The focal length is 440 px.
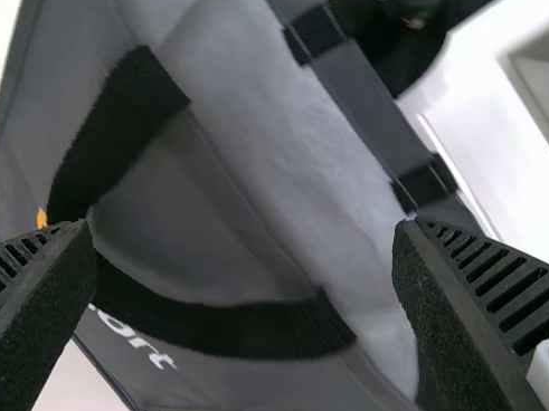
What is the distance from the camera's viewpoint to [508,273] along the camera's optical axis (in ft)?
0.289

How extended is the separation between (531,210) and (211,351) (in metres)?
0.355

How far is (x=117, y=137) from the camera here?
0.594ft

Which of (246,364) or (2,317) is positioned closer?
(2,317)

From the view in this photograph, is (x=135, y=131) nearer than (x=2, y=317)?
No

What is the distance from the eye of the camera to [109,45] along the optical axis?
0.561 ft

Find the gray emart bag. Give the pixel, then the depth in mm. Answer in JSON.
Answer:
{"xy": [219, 192], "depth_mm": 176}

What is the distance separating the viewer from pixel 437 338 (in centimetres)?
8.8

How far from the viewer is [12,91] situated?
0.269 m

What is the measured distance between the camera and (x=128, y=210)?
222 millimetres

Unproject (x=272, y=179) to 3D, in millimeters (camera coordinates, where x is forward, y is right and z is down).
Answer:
(171, -1, -10)

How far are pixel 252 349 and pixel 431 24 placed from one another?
0.641ft

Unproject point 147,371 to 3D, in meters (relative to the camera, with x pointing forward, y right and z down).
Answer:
(0.372, -0.108, 0.141)

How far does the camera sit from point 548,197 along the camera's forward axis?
1.344 ft

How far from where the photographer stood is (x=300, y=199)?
0.570ft

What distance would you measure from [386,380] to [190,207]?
112 millimetres

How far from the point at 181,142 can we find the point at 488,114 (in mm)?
334

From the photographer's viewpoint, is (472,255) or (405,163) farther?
(405,163)
